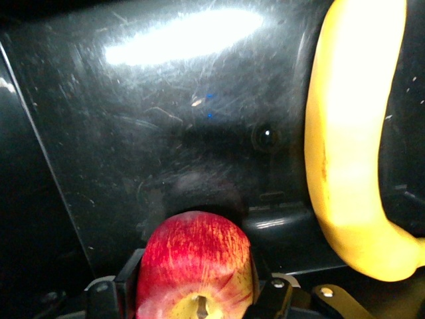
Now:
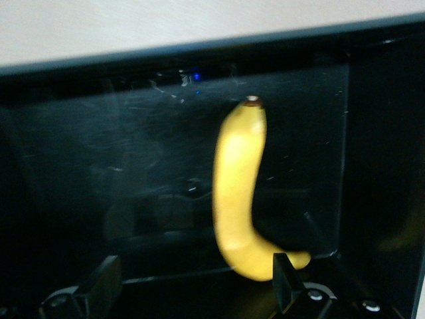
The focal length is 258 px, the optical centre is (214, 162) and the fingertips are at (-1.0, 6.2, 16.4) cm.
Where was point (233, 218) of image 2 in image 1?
[355, 169]
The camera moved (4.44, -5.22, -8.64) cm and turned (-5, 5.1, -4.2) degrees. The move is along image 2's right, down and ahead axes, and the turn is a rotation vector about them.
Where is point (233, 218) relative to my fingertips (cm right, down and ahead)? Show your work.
In image 1: (355, 169)
Lens distortion: small
Without the rotation = (355, 169) rotated by (5, -5.1, 4.2) degrees = (326, 156)
Shift in x = 326 − 233 = 93 px
Pixels from centre = 326 − 214 = 112 px
Depth = (focal length × move right − pixels from centre × move ahead) ÷ shift = (258 × 4.44 − 112 × (-8.64)) ÷ 93 = (1145.52 − (-967.68)) ÷ 93 = 2113.2 ÷ 93 = 22.7 cm
Right of the camera = (x − centre x) × depth ÷ focal length = (233 − 214) × 22.7 ÷ 258 = 1.7 cm
Down from the camera = (y − centre y) × depth ÷ focal length = (218 − 162) × 22.7 ÷ 258 = 4.9 cm
From the fingertips = (right, down, depth) − fingertips = (1.7, 4.9, 22.7) − (-1.0, 6.2, 16.4) = (2.7, -1.3, 6.3) cm
If I closed now, would that point be between the fingertips? no
